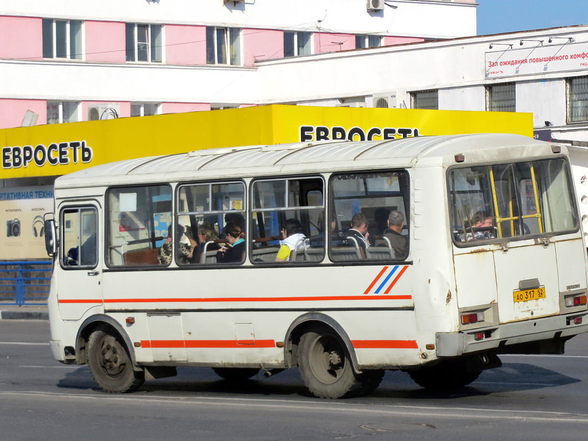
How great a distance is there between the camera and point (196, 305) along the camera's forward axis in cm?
1070

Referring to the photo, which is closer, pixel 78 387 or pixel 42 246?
pixel 78 387

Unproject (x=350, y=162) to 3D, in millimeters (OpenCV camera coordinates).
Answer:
(556, -572, 9699)

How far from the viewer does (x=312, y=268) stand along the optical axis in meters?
9.86

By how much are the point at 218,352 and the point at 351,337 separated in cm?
175

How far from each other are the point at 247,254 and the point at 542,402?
10.8 feet

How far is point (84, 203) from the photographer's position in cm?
1188

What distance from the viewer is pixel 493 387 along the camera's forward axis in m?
10.7

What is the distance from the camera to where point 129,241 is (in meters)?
11.4

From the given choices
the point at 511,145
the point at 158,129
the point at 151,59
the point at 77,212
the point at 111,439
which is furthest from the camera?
the point at 151,59

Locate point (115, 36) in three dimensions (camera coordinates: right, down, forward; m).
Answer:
(-7.55, -7.81, 42.11)

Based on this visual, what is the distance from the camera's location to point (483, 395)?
10.1 metres

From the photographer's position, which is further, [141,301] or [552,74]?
[552,74]

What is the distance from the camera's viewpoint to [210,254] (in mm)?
10655

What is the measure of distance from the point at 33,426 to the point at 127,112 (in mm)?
34339

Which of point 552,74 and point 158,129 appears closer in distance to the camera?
point 158,129

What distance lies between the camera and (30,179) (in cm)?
2887

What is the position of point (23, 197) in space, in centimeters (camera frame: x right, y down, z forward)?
(-779, -67, 2856)

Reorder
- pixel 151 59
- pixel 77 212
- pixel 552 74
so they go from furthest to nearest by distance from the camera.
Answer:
pixel 151 59, pixel 552 74, pixel 77 212

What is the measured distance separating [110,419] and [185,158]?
3.32m

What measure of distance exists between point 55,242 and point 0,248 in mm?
17870

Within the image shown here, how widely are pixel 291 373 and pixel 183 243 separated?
287 cm

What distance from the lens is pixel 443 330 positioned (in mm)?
8874
